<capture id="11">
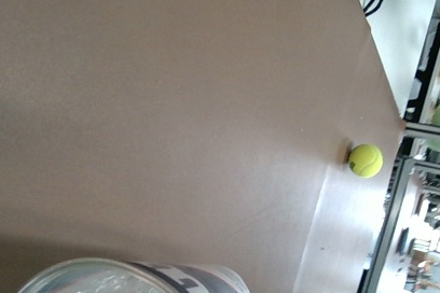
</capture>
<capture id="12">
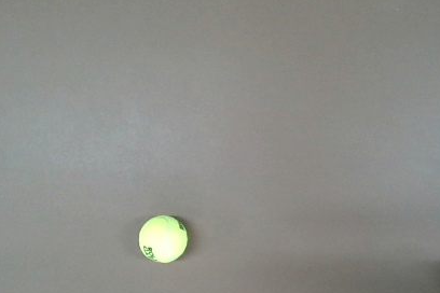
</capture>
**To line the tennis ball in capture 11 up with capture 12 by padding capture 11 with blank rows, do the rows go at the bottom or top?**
Top.

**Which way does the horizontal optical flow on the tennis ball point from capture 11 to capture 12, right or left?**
Left.

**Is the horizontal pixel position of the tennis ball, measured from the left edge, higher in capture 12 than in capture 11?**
No.

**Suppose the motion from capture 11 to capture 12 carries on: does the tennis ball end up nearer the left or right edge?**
Left.

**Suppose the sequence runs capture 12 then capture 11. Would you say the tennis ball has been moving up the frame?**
Yes.

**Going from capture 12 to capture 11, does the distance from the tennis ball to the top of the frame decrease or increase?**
Decrease.

